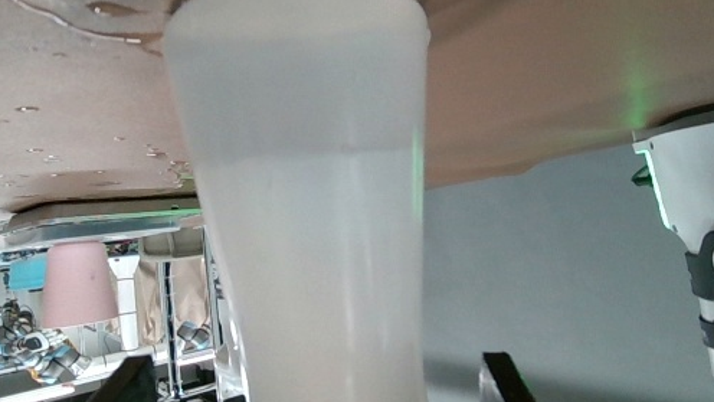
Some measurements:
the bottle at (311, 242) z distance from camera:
121 millimeters
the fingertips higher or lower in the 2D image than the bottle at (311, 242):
lower
